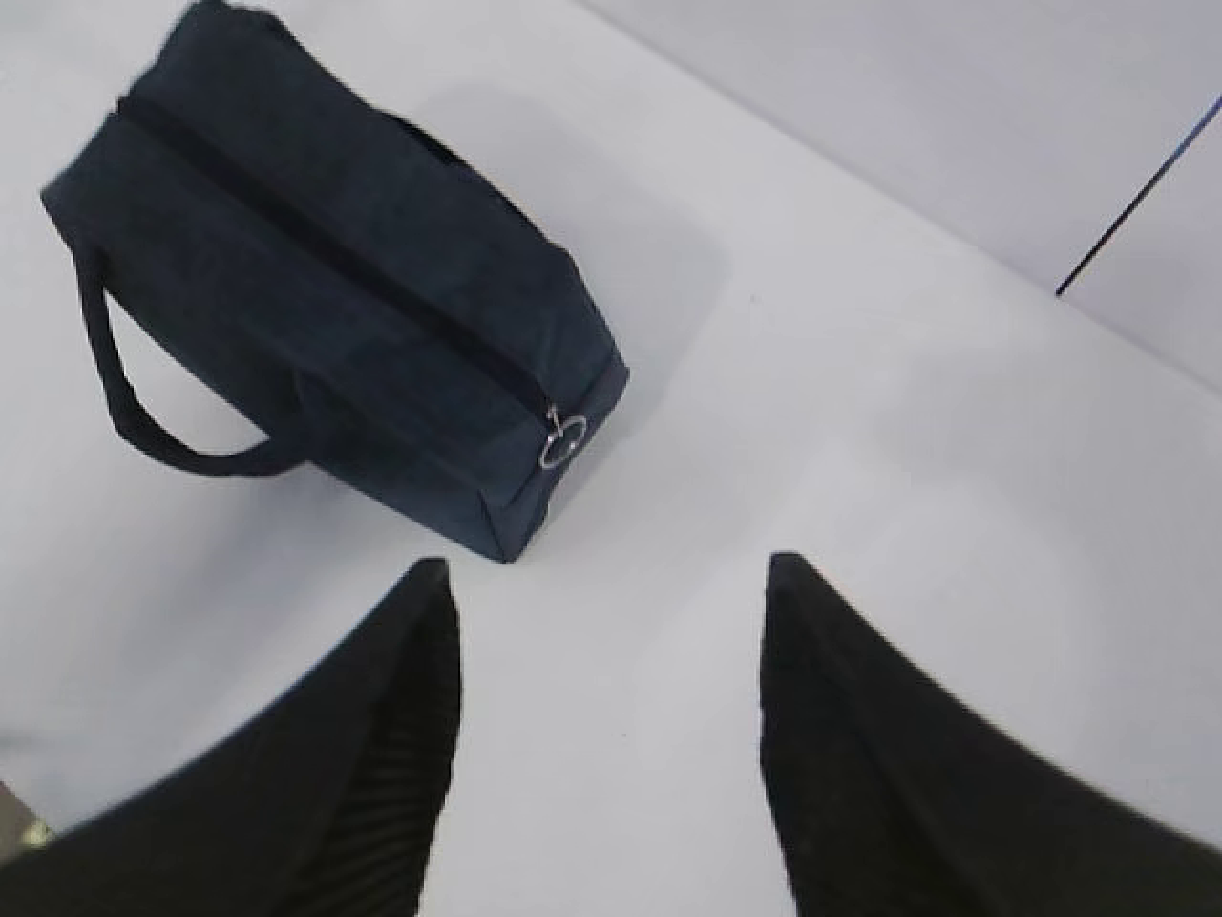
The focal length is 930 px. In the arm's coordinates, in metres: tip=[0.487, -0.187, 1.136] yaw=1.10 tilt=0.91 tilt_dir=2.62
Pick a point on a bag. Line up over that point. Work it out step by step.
Bag: at (294, 239)
Where the gripper would land: (537, 838)
Offset right in the image: about -0.107 m
Offset up in the image: about 0.208 m
Image right, in the arm's axes = (cos(yaw), sin(yaw)) = (cos(1.10), sin(1.10)) = (0.454, 0.891)
Image up, in the arm's axes = (-sin(yaw), cos(yaw)) = (-0.891, 0.454)
Move = offset right * image right + offset up * image up = -0.107 * (0.454, 0.891) + 0.208 * (-0.891, 0.454) = (-0.234, -0.001) m
Goal = tip + move = (0.487, -0.187) + (-0.234, -0.001) = (0.253, -0.188) m
Length of the move = sqrt((-0.234)^2 + (-0.001)^2) = 0.234 m
Lined up to begin with (within 0.02 m)? 0.234 >= 0.02, so no
